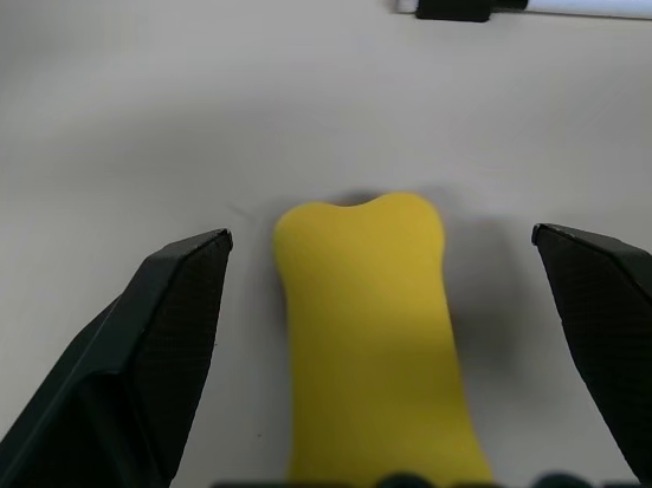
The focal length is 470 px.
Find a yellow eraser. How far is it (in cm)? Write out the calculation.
Position in the image: (379, 396)
Opposite edges: (289, 348), (452, 337)
Apparent size = √((452 - 289)² + (348 - 337)²) = 163 px
Real size ≈ 3.4 cm
Distance from the camera = focal length · real size / apparent size = 470 · 3.4 / 163 = 9.8 cm
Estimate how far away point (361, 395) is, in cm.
9.0
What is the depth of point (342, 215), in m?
0.110
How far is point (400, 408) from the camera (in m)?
0.089
